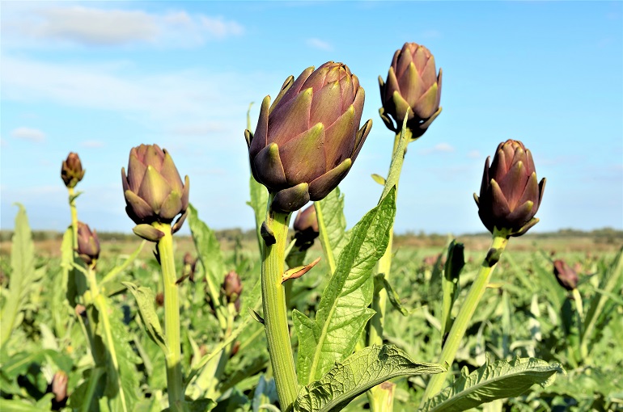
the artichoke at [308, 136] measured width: 8cm
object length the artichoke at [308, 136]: 11cm
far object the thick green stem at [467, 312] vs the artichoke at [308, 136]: the thick green stem
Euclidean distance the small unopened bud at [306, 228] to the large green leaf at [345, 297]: 37cm
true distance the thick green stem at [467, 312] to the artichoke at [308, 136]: 28cm
